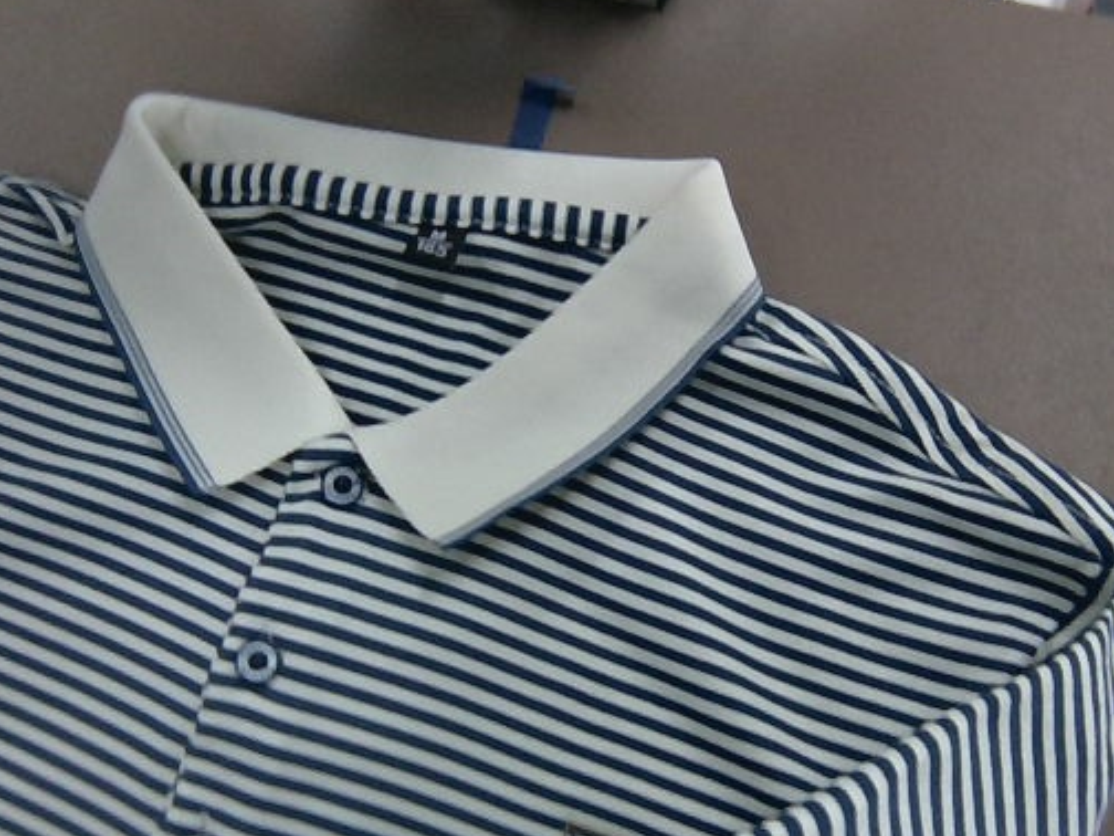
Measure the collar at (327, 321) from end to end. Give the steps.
True size ≈ 16.8 cm
Opposite edges: (99, 294), (694, 365)
Size in the image = √((694 - 99)² + (365 - 294)²) = 599 px
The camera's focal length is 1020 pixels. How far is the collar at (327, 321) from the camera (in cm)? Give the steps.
Depth = focal length · true size / size in the image = 1020 · 16.8 / 599 = 28.6 cm
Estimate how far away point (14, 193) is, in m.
0.30
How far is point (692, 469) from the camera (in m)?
0.27
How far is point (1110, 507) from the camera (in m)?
0.26
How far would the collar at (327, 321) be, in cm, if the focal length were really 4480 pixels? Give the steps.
Depth = focal length · true size / size in the image = 4480 · 16.8 / 599 = 125.6 cm
